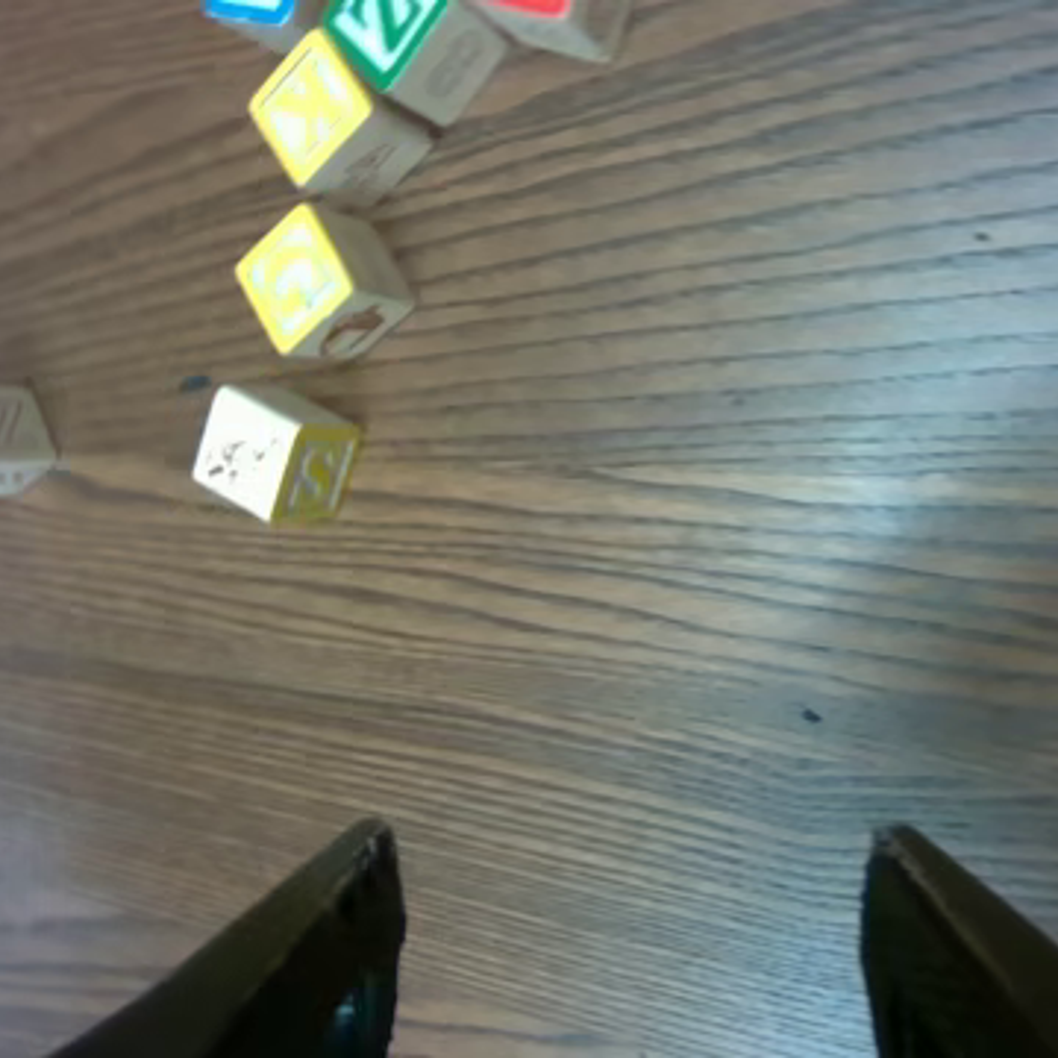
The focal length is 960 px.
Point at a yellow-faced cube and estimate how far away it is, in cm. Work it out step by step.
Pixel: (324, 283)
Endpoints: (281, 225), (366, 352)
Apparent size = √((366 - 281)² + (352 - 225)²) = 153 px
Physical size ≈ 4.1 cm
Distance from the camera = focal length · physical size / apparent size = 960 · 4.1 / 153 = 25.7 cm
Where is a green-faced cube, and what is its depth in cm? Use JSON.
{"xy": [421, 48], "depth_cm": 23.6}
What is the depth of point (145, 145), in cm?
30.9
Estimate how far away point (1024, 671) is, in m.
0.222
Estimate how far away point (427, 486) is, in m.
0.278
